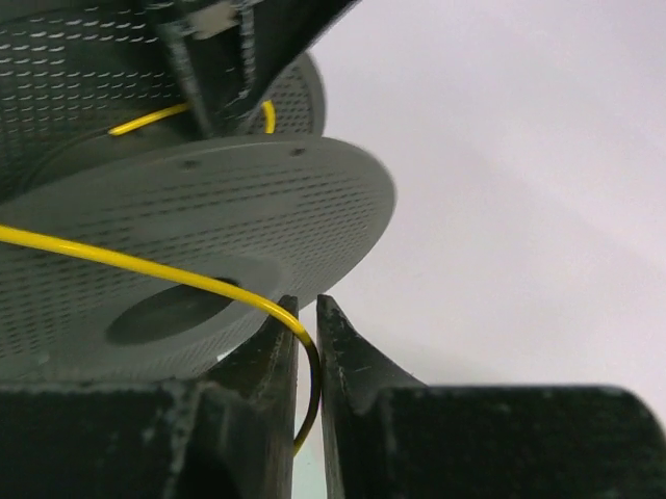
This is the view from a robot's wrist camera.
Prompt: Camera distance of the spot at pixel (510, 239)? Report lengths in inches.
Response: 26.8in from the camera.

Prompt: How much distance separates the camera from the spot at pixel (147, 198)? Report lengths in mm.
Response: Estimated at 100mm.

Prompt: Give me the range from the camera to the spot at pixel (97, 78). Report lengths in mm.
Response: Looks like 134mm.

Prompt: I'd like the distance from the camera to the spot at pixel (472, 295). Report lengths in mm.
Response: It's 694mm away.

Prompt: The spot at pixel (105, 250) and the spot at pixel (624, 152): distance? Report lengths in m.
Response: Close to 0.726m.

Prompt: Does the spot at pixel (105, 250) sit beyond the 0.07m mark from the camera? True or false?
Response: true

